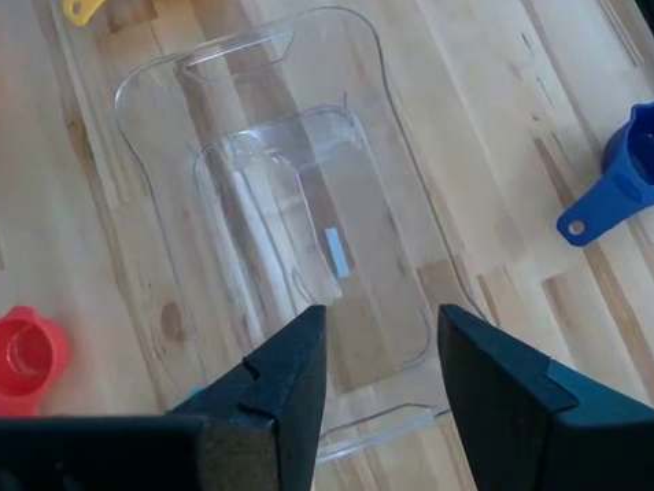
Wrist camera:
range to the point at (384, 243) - 362 millimetres.
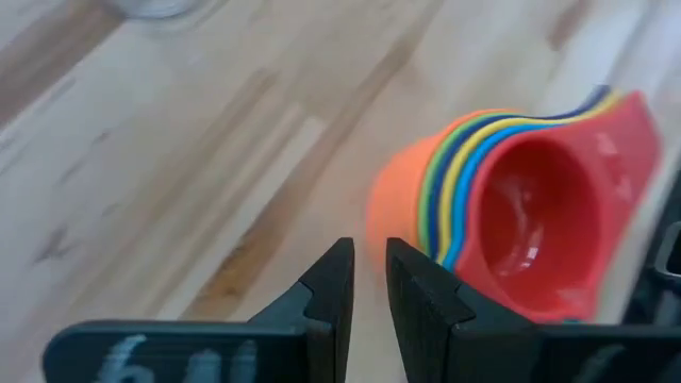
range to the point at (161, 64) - 137 millimetres.
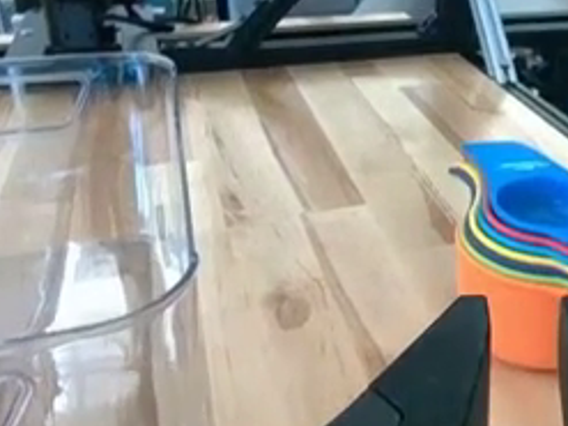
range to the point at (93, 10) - 710 millimetres.
